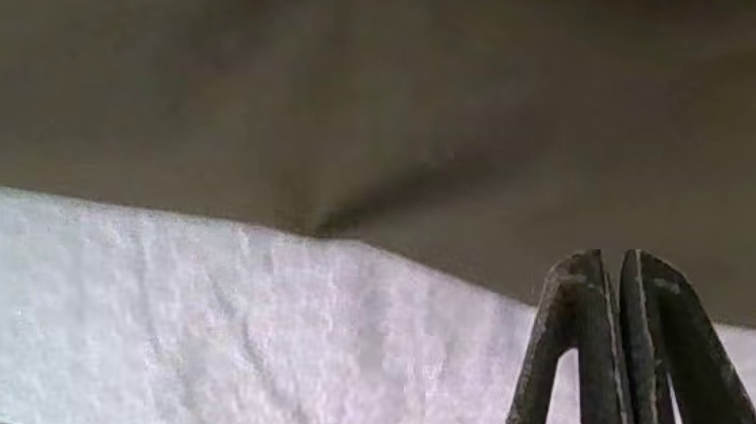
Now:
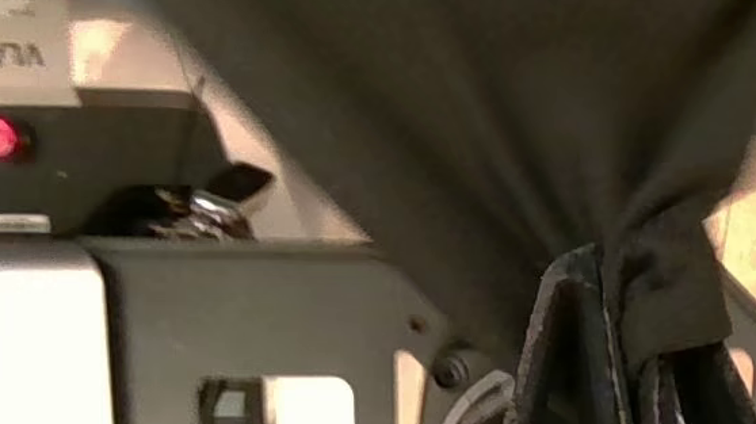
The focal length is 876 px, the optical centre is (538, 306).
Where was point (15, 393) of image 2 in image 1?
out of view
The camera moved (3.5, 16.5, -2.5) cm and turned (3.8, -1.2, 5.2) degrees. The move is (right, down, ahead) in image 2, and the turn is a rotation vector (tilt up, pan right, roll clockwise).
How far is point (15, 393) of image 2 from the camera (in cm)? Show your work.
Same point in image 1: out of view, so can't triangulate
Depth by eye ≈ 29.3 cm
